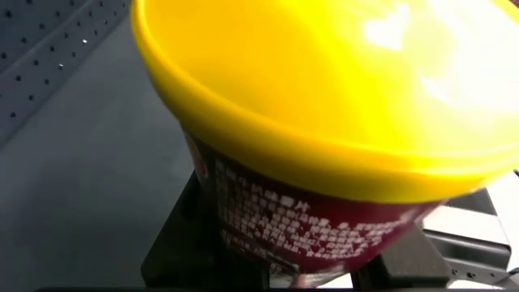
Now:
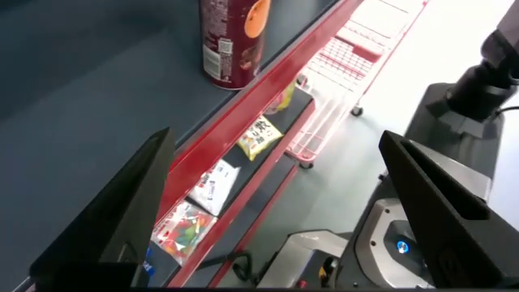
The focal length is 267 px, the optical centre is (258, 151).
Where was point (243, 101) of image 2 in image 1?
out of view
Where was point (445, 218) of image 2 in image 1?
on the gripper
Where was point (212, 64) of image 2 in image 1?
out of view
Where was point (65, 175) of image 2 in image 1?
out of view
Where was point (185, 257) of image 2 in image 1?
out of view
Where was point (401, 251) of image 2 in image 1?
out of view
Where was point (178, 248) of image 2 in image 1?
out of view
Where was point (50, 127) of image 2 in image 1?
out of view
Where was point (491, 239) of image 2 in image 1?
on the gripper
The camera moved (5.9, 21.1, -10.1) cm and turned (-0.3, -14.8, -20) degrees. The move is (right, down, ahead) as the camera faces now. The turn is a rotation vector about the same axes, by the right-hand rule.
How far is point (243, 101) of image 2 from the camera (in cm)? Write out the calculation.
In image 1: out of view, so can't triangulate
Depth ≈ 30.0 cm
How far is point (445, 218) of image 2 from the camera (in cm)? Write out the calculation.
In image 1: it moves with the camera, so can't triangulate
Depth ≈ 8.3 cm
